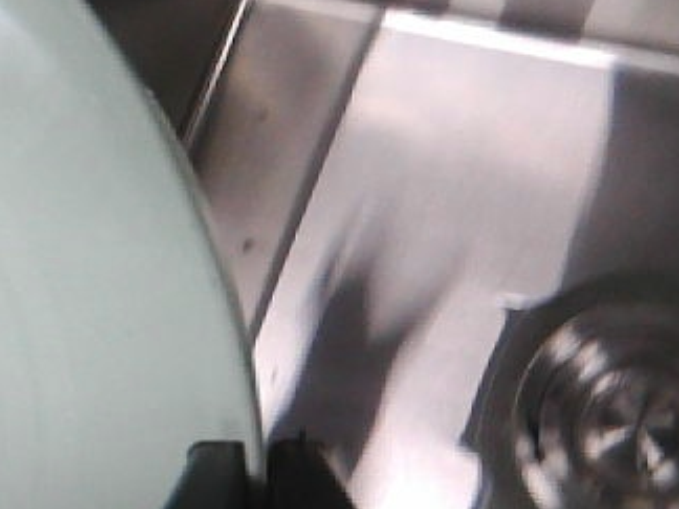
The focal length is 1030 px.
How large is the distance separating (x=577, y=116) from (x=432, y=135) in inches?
2.92

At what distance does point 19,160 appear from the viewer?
15.5 centimetres

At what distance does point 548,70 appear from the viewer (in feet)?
1.789

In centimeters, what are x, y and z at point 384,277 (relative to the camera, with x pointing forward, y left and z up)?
(55.7, -2.5, -1.3)

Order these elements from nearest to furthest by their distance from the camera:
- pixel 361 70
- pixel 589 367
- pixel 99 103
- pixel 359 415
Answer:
1. pixel 99 103
2. pixel 589 367
3. pixel 359 415
4. pixel 361 70

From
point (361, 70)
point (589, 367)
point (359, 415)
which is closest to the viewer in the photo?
point (589, 367)

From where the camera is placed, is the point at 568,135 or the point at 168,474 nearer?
the point at 168,474

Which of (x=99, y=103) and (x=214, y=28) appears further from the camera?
(x=214, y=28)

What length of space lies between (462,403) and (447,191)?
0.363 feet

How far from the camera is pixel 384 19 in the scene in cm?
58.5

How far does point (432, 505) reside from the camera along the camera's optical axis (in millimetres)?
521

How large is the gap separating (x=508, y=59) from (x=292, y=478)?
1.556ft

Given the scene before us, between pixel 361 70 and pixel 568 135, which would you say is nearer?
pixel 568 135

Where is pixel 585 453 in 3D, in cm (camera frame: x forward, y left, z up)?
(50.1, -11.5, -9.4)

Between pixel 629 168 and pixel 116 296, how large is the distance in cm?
40.9

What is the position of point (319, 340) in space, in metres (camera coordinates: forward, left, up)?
(0.562, 0.010, -0.047)

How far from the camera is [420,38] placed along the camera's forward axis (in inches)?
22.65

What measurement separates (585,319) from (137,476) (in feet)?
1.274

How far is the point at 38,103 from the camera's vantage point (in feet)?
0.498

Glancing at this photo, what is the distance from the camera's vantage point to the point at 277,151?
0.593m

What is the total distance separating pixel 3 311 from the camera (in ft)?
0.525

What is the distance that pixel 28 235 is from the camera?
157mm

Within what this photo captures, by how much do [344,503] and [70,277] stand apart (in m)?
0.072
